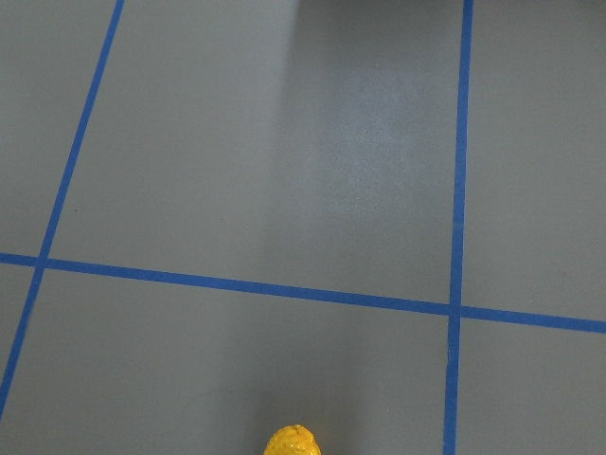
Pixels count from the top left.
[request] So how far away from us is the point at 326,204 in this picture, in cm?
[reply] It's 42.7 centimeters away.
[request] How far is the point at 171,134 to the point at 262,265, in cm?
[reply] That's roughly 17.4 centimeters.
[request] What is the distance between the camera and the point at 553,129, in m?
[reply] The depth is 0.426 meters.
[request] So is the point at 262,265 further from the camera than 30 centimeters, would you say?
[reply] Yes
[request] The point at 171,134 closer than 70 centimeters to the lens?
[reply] Yes
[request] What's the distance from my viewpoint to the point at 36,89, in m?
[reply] 0.493 meters, roughly.
